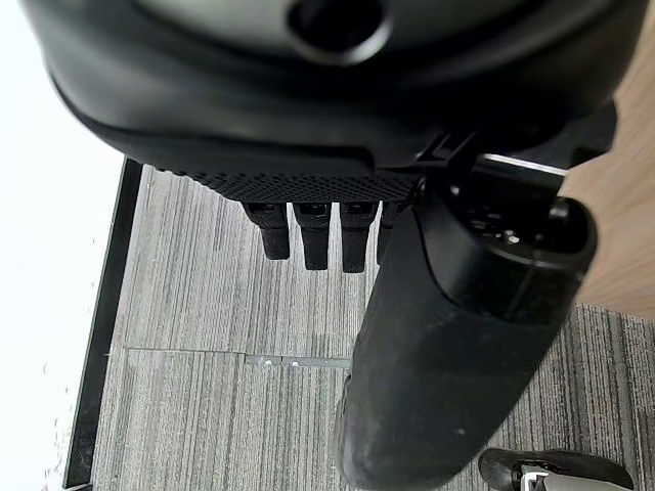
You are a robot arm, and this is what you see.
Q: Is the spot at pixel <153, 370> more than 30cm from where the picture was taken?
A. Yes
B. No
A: A
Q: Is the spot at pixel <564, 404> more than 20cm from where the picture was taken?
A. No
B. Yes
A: B
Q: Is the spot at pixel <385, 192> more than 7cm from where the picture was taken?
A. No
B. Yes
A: B
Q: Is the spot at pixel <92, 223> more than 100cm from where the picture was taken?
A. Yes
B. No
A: B
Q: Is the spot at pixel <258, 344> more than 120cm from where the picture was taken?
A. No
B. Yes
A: A
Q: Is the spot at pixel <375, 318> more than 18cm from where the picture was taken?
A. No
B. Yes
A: A
